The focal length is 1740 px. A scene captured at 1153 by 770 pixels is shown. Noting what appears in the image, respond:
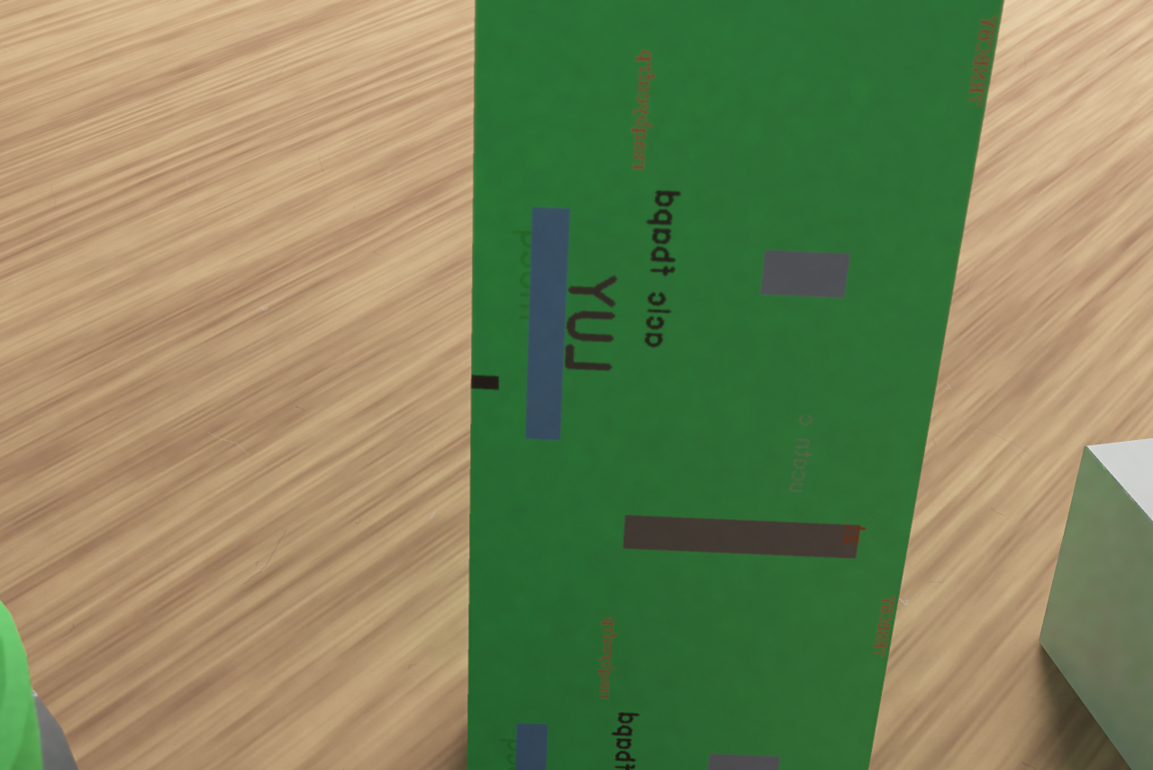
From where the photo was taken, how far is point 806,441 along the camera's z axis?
0.259 m

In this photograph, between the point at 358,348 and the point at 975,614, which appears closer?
the point at 975,614

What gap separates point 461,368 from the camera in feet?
1.637

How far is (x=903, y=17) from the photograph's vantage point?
0.224 meters

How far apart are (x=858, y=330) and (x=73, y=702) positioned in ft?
0.690

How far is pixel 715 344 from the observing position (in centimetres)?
25.0

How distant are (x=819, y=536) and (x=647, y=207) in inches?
2.46

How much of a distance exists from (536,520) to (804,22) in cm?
8.8

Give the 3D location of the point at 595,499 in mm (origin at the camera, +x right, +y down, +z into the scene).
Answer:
(3, 17, 265)

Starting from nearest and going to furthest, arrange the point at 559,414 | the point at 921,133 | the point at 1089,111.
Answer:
the point at 921,133 → the point at 559,414 → the point at 1089,111

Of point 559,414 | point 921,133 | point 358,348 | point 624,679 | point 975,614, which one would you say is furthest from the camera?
point 358,348

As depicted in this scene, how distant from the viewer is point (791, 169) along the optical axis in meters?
0.236

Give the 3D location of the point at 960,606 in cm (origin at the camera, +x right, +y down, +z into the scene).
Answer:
(9.2, 5.3, 41.6)

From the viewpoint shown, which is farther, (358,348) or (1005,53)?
(1005,53)

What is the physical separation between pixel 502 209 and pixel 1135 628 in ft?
0.633

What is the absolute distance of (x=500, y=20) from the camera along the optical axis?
0.225 metres

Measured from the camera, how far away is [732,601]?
0.275 meters

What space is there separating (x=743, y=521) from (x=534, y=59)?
81mm

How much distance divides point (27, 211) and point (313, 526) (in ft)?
0.663

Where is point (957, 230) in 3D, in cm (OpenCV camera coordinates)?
(5.2, -2.1, 24.0)

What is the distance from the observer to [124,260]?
546 millimetres

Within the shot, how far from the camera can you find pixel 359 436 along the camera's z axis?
46.7 centimetres

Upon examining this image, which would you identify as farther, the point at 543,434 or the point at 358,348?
the point at 358,348
